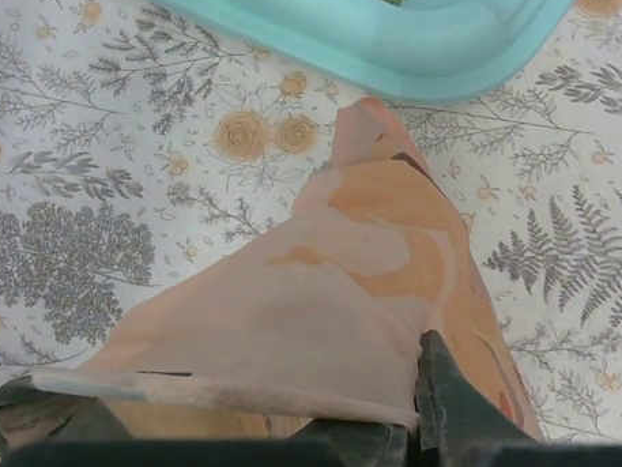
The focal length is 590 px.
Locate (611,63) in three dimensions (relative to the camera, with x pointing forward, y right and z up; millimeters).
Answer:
(412, 222, 128)

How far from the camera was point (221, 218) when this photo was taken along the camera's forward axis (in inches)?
18.01

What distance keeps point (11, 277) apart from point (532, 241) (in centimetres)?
38.9

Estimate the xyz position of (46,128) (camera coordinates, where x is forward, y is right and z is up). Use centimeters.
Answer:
(49.6, -19.7, 7.9)

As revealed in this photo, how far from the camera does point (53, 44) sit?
0.504 meters

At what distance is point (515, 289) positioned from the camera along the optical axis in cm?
40.4

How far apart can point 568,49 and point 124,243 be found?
36.1 centimetres

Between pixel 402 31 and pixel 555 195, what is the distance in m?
0.170

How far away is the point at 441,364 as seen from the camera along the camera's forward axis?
0.366 ft

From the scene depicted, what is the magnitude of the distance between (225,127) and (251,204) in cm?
6.3

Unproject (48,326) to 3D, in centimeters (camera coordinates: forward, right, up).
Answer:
(47.4, -19.1, -7.0)

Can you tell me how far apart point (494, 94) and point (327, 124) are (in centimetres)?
12.7

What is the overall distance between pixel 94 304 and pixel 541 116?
0.359m

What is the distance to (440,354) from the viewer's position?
119 mm

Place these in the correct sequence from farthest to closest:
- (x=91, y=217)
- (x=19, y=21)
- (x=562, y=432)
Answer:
(x=19, y=21) → (x=91, y=217) → (x=562, y=432)

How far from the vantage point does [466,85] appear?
33.9 centimetres

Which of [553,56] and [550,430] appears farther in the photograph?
[553,56]

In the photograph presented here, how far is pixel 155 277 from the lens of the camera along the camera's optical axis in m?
0.461

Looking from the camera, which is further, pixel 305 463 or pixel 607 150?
pixel 607 150

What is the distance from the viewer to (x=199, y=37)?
1.578 feet

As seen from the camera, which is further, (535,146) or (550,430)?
(535,146)

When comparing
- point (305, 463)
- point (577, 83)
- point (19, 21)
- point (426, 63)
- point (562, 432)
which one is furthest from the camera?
point (19, 21)

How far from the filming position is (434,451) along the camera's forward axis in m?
0.072
